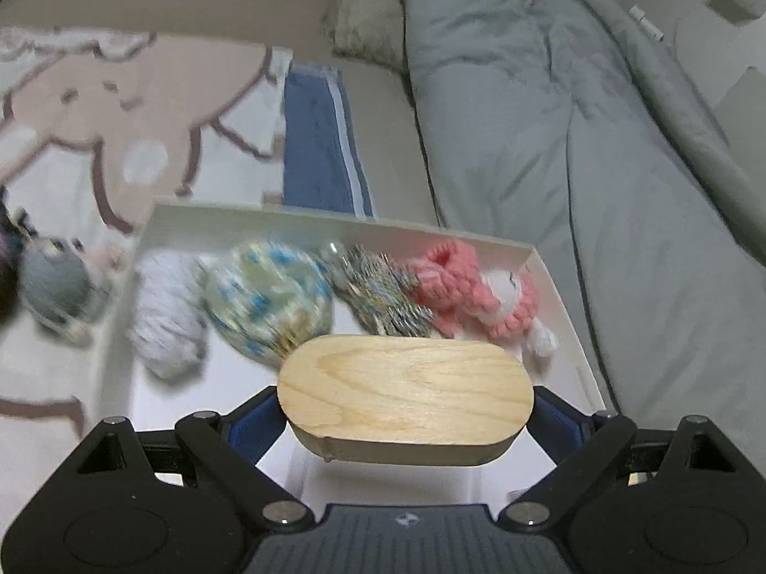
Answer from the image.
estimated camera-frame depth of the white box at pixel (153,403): 20.4 cm.
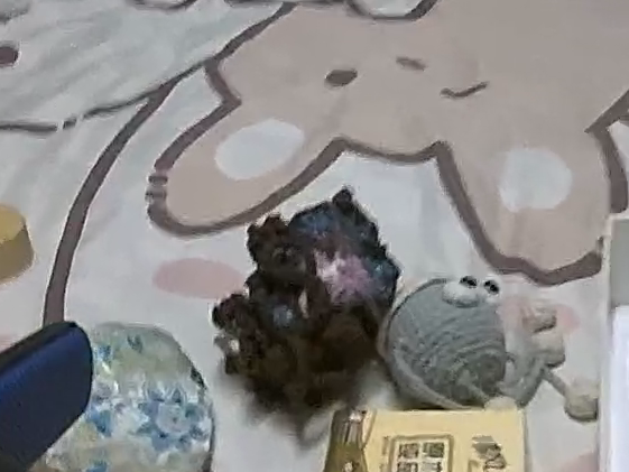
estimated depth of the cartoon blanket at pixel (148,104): 55.4 cm.
